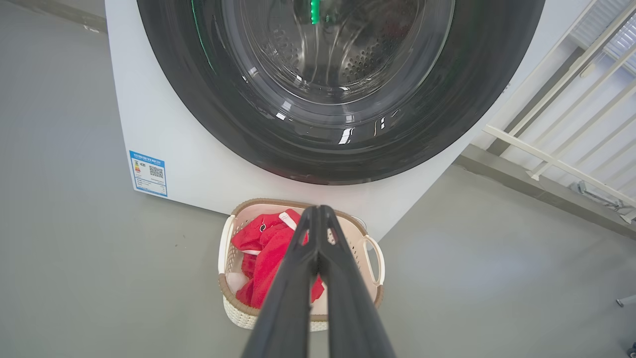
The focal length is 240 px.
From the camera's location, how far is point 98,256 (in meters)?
0.451

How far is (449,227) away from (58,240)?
1155 millimetres

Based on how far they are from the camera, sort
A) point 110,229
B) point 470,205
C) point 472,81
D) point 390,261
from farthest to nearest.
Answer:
point 470,205
point 390,261
point 110,229
point 472,81

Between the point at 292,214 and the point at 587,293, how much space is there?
1.368 meters

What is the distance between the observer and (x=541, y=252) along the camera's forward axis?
1.090m

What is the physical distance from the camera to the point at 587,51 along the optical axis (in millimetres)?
1060

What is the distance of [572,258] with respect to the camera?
114.9 cm

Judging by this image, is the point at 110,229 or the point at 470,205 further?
the point at 470,205

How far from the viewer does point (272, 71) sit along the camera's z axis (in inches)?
15.76

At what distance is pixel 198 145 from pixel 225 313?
0.328m

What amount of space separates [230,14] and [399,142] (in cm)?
32.0

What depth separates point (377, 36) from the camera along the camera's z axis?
363 mm

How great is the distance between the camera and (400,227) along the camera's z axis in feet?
2.802

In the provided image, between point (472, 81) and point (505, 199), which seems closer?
point (472, 81)

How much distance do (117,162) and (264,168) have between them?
0.455 meters

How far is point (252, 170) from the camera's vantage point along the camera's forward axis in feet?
1.622

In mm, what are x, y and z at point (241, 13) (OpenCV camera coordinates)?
(-115, -261, 344)

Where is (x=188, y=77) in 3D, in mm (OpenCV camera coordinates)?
(-190, -165, 341)

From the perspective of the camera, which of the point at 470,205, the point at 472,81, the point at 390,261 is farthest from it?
the point at 470,205

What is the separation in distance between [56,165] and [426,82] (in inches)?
32.01

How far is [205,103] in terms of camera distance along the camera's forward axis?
36.5cm

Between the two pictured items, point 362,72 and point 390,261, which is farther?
point 390,261

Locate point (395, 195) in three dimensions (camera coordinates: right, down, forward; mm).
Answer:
(166, 8, 535)
